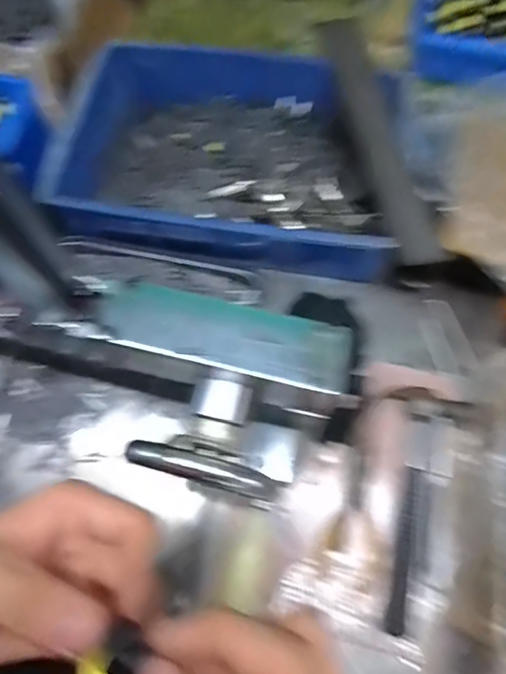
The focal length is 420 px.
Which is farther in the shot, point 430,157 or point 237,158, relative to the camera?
point 237,158

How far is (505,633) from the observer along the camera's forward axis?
30.0 centimetres

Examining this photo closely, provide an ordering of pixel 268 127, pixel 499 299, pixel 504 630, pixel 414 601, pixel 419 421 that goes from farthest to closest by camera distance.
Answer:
pixel 268 127 > pixel 499 299 > pixel 419 421 > pixel 414 601 > pixel 504 630

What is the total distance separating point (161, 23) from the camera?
0.614 m

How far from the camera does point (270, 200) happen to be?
16.49 inches

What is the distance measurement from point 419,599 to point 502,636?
62 mm

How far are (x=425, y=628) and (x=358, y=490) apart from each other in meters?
0.112

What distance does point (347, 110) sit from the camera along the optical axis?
457mm

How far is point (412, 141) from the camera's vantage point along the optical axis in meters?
0.427

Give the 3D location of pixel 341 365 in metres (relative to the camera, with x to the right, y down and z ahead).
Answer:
(0.054, 0.017, 0.254)

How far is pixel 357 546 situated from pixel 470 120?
44.2 cm

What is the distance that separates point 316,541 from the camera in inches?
14.97

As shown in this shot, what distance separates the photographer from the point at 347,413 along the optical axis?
41.0 centimetres

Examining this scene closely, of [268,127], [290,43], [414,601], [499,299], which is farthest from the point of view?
[290,43]

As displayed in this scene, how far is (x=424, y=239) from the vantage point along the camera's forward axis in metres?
0.397

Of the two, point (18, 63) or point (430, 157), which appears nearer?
point (430, 157)

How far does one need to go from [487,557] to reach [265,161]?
432mm

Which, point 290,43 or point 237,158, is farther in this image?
point 290,43

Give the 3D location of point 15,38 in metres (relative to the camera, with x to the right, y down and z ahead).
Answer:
(-0.307, -0.385, 0.545)

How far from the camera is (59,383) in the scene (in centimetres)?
42.6

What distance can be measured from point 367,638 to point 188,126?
54.9cm

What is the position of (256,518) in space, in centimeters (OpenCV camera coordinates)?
(0.3, 16.9, 39.2)

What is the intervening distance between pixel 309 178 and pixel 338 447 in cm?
29.4
